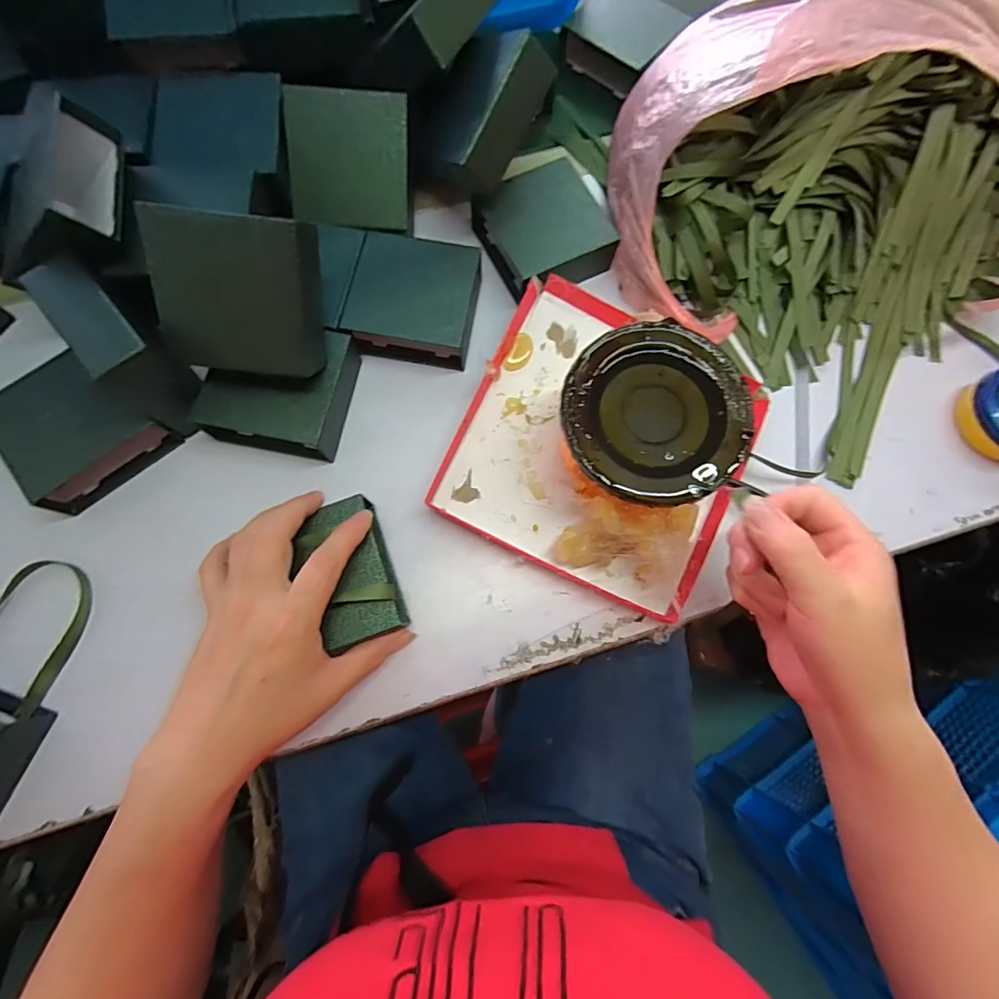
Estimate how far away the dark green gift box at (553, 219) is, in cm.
39.2
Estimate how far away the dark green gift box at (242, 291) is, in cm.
29.8
